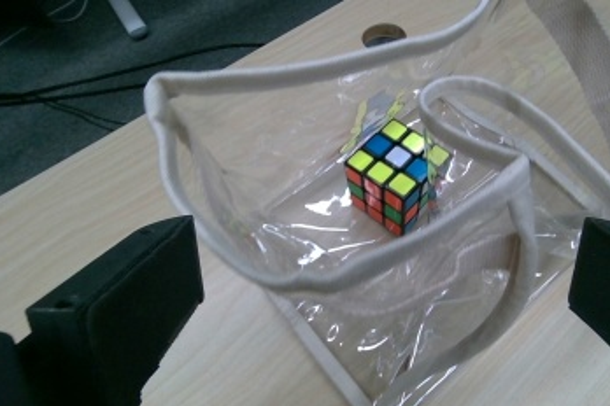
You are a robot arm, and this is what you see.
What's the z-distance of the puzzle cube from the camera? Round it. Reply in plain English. Looks like 0.28 meters.
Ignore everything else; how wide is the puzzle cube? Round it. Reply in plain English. Probably around 0.07 meters.
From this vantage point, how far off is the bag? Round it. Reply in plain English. I'd say 0.28 meters.
